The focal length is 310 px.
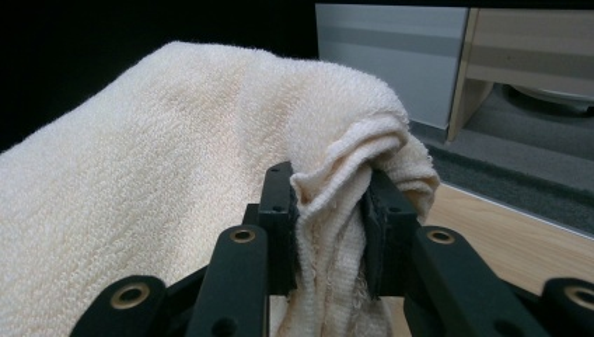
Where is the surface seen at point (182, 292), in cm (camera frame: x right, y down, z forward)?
(-2.3, 2.5, 6.2)

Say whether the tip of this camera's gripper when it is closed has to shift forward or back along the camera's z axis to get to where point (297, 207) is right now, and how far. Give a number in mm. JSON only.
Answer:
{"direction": "back", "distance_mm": 34}

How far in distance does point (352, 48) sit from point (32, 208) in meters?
1.504

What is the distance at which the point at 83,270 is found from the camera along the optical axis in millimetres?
86

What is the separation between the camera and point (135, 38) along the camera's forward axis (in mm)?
796

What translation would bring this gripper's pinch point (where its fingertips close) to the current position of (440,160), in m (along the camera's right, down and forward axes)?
(0.630, -0.039, 1.233)

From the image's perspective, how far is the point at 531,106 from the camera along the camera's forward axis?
1.527 m

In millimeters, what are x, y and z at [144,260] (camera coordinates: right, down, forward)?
(-47, 28, 94)

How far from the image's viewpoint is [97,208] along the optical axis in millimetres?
94

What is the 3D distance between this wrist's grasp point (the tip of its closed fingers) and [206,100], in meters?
0.055

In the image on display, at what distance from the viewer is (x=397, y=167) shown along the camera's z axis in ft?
0.285

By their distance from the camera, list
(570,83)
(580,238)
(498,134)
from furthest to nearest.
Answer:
(498,134) > (570,83) > (580,238)

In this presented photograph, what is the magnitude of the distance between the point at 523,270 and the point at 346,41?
131.2 cm

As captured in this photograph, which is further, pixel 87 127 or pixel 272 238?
pixel 87 127

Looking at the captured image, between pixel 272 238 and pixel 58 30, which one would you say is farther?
pixel 58 30

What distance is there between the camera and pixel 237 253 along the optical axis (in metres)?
0.062

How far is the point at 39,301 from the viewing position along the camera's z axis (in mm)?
80

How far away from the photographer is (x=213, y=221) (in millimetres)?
101

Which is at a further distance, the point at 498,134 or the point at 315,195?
the point at 498,134

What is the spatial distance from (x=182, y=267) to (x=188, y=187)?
2.7cm

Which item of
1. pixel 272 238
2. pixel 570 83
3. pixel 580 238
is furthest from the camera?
pixel 570 83

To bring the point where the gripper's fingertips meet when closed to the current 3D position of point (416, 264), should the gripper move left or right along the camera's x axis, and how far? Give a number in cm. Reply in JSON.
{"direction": "right", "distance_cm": 1.8}

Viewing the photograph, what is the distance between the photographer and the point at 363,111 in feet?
0.254

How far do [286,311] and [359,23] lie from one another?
1.462 m

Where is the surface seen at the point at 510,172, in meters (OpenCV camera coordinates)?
(0.869, 0.016, 1.226)

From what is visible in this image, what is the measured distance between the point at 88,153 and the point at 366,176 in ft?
0.305

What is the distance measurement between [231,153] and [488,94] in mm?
1916
